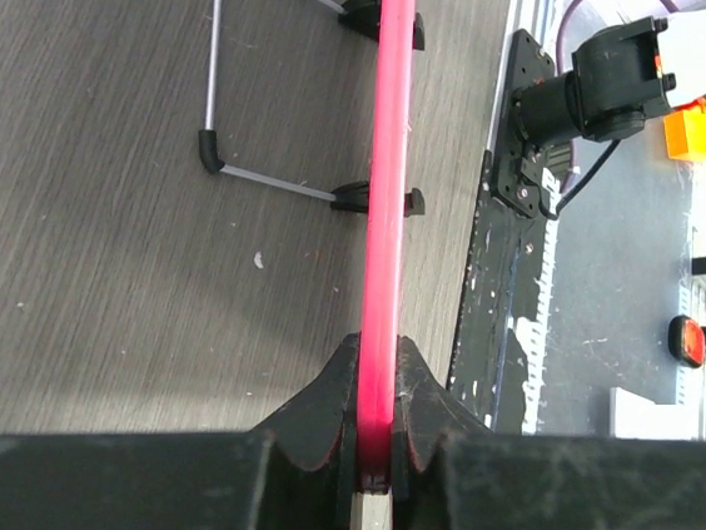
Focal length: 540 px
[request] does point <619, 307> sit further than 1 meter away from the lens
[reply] no
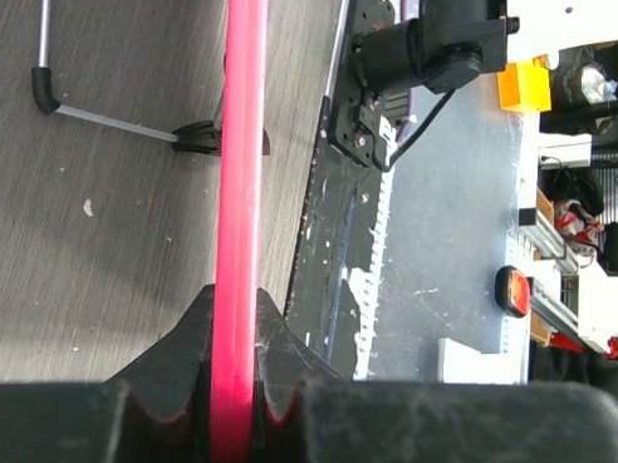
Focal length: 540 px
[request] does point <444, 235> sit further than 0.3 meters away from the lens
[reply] yes
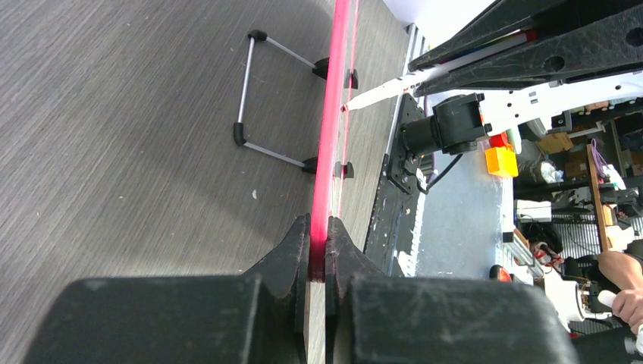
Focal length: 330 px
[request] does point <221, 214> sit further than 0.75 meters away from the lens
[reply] no
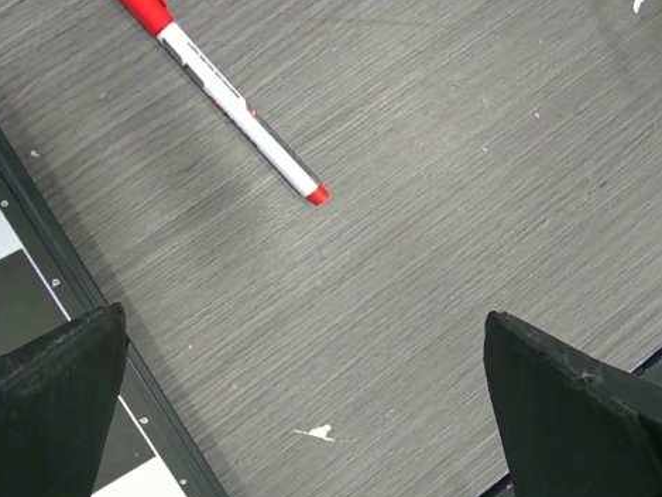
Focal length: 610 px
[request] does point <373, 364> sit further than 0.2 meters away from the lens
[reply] yes
